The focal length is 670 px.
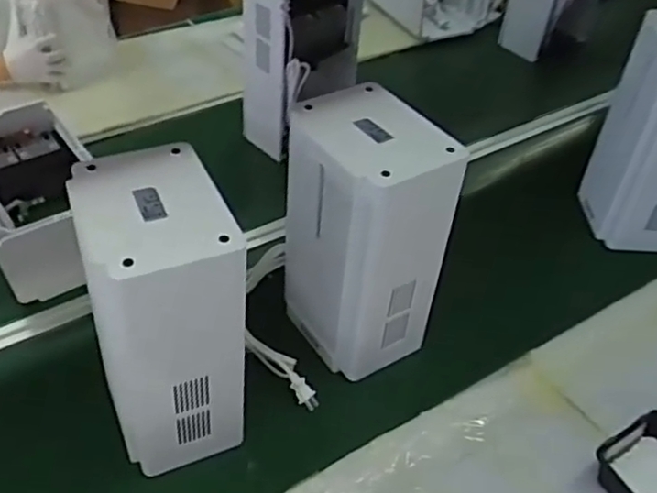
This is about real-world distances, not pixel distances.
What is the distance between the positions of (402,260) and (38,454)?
1.746ft

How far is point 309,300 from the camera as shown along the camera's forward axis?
93.1 cm

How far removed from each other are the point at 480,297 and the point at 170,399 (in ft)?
1.711

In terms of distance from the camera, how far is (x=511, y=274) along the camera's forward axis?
102.3cm

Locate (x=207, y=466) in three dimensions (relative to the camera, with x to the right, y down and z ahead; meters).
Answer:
(-0.152, 0.277, 0.835)

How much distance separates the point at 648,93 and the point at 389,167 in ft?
1.802

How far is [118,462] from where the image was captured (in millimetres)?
837

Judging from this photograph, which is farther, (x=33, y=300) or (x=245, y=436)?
(x=33, y=300)

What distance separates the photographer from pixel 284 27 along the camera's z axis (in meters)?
1.149

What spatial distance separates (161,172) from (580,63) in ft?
4.381

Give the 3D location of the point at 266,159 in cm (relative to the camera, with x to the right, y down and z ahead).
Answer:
(-12.2, -17.0, 130.9)

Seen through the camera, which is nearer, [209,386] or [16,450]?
[209,386]

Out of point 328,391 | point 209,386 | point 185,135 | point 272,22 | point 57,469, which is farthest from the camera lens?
point 185,135

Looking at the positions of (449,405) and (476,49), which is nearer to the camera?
(449,405)

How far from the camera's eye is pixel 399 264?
0.842 meters

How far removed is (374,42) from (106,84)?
0.669m

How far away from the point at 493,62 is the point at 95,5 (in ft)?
3.189

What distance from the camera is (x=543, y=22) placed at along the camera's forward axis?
160.3 cm

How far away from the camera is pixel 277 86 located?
47.91 inches

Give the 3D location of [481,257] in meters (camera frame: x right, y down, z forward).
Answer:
(0.240, 0.017, 1.070)

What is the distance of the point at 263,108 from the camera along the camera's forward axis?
1258mm

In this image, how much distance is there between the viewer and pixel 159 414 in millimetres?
758

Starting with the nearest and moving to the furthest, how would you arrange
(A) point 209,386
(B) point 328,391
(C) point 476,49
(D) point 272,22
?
(A) point 209,386
(B) point 328,391
(D) point 272,22
(C) point 476,49
